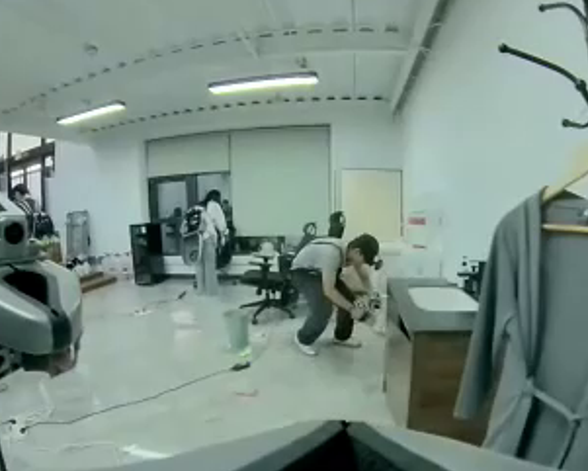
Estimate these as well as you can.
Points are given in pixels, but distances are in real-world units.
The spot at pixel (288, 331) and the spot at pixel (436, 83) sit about 2.60 m from each other.
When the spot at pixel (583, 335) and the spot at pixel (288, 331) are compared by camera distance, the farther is the spot at pixel (288, 331).
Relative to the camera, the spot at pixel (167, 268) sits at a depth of 4.99 m.
